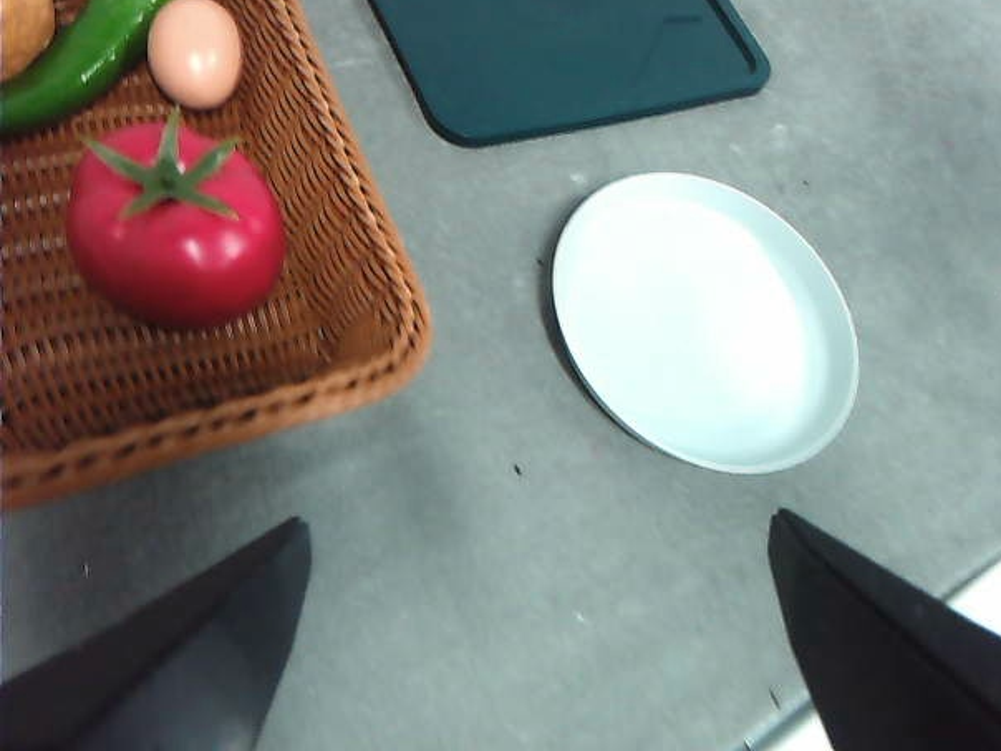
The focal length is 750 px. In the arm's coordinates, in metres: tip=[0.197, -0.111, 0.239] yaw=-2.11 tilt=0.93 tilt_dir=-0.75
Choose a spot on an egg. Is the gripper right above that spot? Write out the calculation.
Egg: pixel (196, 50)
Where the gripper would land: (404, 701)
Offset right in the image ≈ -0.128 m
Offset up in the image ≈ 0.270 m
Image right, in the arm's axes = (cos(yaw), sin(yaw)) = (cos(-2.11), sin(-2.11)) = (-0.513, -0.858)
Image up, in the arm's axes = (-sin(yaw), cos(yaw)) = (0.858, -0.513)
Move = offset right × image right + offset up × image up = -0.128 × (-0.513, -0.858) + 0.270 × (0.858, -0.513) = (0.297, -0.029) m
Target = tip + move = (0.197, -0.111) + (0.297, -0.029) = (0.494, -0.140) m
Length of the move = √(0.297² + (-0.029)²) = 0.298 m
Lined up (within 0.02 m)? 0.298 ≥ 0.02, so no
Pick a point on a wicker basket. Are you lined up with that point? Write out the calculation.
Wicker basket: pixel (357, 312)
Where the gripper would land: (404, 701)
Offset right in the image ≈ -0.040 m
Offset up in the image ≈ 0.152 m
Image right, in the arm's axes = (cos(yaw), sin(yaw)) = (cos(-2.11), sin(-2.11)) = (-0.513, -0.858)
Image up, in the arm's axes = (-sin(yaw), cos(yaw)) = (0.858, -0.513)
Move = offset right × image right + offset up × image up = -0.040 × (-0.513, -0.858) + 0.152 × (0.858, -0.513) = (0.151, -0.044) m
Target = tip + move = (0.197, -0.111) + (0.151, -0.044) = (0.348, -0.155) m
Length of the move = √(0.151² + (-0.044)²) = 0.157 m
Lined up (within 0.02 m)? 0.157 ≥ 0.02, so no
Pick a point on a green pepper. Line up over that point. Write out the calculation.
Green pepper: pixel (91, 38)
Where the gripper would land: (404, 701)
Offset right in the image ≈ -0.176 m
Offset up in the image ≈ 0.273 m
Image right, in the arm's axes = (cos(yaw), sin(yaw)) = (cos(-2.11), sin(-2.11)) = (-0.513, -0.858)
Image up, in the arm's axes = (-sin(yaw), cos(yaw)) = (0.858, -0.513)
Move = offset right × image right + offset up × image up = -0.176 × (-0.513, -0.858) + 0.273 × (0.858, -0.513) = (0.325, 0.011) m
Target = tip + move = (0.197, -0.111) + (0.325, 0.011) = (0.522, -0.100) m
Length of the move = √(0.325² + 0.011²) = 0.325 m
Lined up to begin with (within 0.02 m)? 0.325 ≥ 0.02, so no
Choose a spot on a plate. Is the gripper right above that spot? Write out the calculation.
Plate: pixel (703, 320)
Where the gripper would land: (404, 701)
Offset right in the image ≈ 0.154 m
Offset up in the image ≈ 0.203 m
Image right, in the arm's axes = (cos(yaw), sin(yaw)) = (cos(-2.11), sin(-2.11)) = (-0.513, -0.858)
Image up, in the arm's axes = (-sin(yaw), cos(yaw)) = (0.858, -0.513)
Move = offset right × image right + offset up × image up = 0.154 × (-0.513, -0.858) + 0.203 × (0.858, -0.513) = (0.095, -0.236) m
Target = tip + move = (0.197, -0.111) + (0.095, -0.236) = (0.292, -0.347) m
Length of the move = √(0.095² + (-0.236)²) = 0.254 m
Lined up (within 0.02 m)? 0.254 ≥ 0.02, so no
